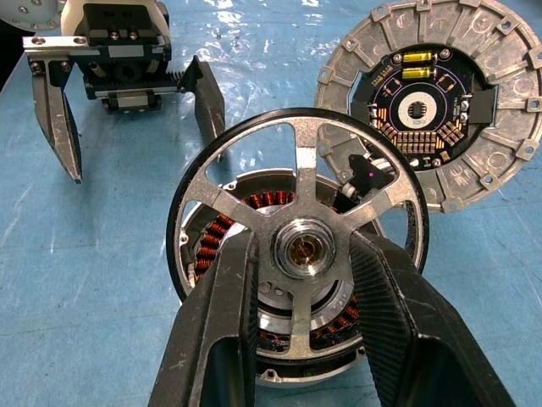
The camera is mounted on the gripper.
### Camera-to-spot at (136, 245) range?
A) 72 millimeters
B) 113 millimeters
C) 179 millimeters
D) 46 millimeters
C

### Looking at this photo, is the spoked rotor @ (254, 129) or the lid @ (432, 101) farther from where the picture was taken?
A) the lid
B) the spoked rotor
A

### Kindly provide the distance between the lid @ (432, 101) and the spoked rotor @ (254, 129).
A) 168 millimeters
B) 89 millimeters
C) 48 millimeters
B

### How much distance lies between the spot at (136, 245) and the spot at (35, 230), point to point?
A) 119 millimeters
B) 59 millimeters
C) 240 millimeters
B

### Camera distance of the spot at (442, 198)?
A) 142 millimeters
B) 68 millimeters
C) 205 millimeters
D) 98 millimeters
A

### Tell me if the spot at (35, 230) is beyond 100 millimeters from the camera.
A) No
B) Yes
B

### Depth reading at the spot at (241, 263)?
A) 77 millimeters
B) 109 millimeters
A

